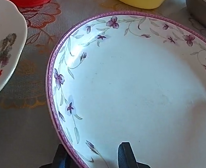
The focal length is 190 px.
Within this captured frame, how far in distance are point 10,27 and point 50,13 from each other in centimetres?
8.7

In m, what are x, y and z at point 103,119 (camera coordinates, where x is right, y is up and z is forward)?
(0.001, -0.027, 0.145)

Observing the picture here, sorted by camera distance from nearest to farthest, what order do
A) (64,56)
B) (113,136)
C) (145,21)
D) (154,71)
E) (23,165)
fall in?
(23,165), (113,136), (64,56), (154,71), (145,21)

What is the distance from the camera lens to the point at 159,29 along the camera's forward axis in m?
0.215

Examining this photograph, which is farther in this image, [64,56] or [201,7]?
[201,7]

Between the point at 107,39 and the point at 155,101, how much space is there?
0.080m

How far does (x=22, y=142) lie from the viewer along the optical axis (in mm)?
126

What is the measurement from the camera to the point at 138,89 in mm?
170

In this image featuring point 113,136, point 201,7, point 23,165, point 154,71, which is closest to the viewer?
point 23,165

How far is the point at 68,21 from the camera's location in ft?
0.736

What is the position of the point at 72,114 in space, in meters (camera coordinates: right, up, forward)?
(-0.022, -0.022, 0.140)

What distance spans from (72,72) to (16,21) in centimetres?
7.1

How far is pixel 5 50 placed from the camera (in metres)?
0.137

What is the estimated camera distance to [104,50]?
0.188 meters

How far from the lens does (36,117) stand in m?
0.141

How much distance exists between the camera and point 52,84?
0.433 feet

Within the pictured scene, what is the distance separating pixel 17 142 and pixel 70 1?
0.690ft

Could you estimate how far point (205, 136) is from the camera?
0.152 m

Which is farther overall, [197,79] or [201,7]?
[201,7]

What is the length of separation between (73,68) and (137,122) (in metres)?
0.071

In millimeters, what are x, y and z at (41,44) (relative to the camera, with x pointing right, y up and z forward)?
(-63, 41, 191)

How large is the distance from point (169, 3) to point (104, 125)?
0.283m
